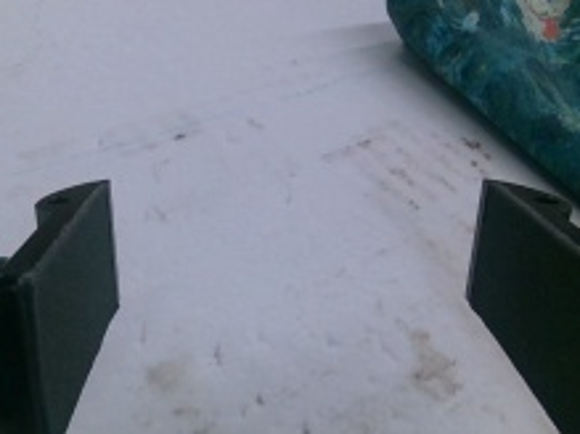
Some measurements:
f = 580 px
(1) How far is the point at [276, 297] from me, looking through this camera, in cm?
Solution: 17.3 cm.
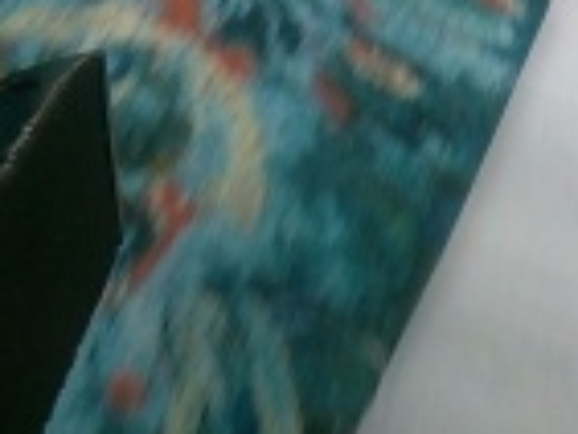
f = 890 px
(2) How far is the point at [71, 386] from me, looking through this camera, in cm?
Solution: 12.8 cm.
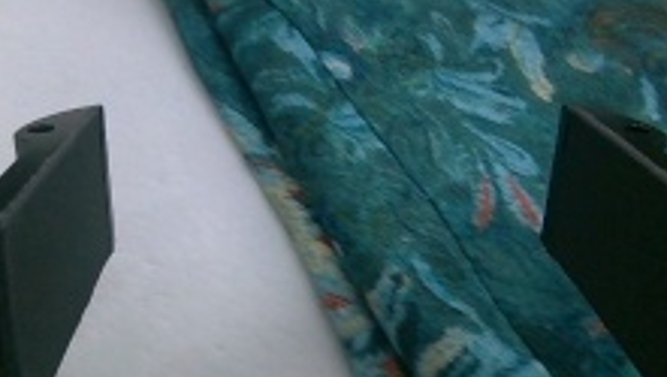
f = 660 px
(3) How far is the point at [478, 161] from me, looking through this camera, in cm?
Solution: 15.9 cm.
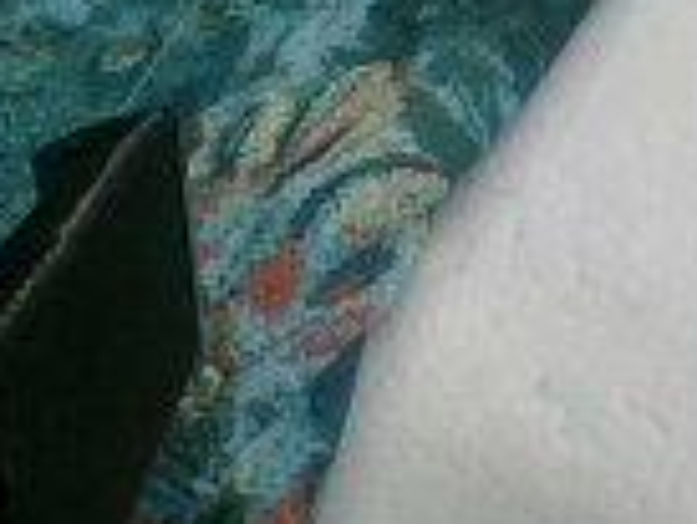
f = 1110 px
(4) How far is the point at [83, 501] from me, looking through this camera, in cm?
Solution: 8.4 cm.
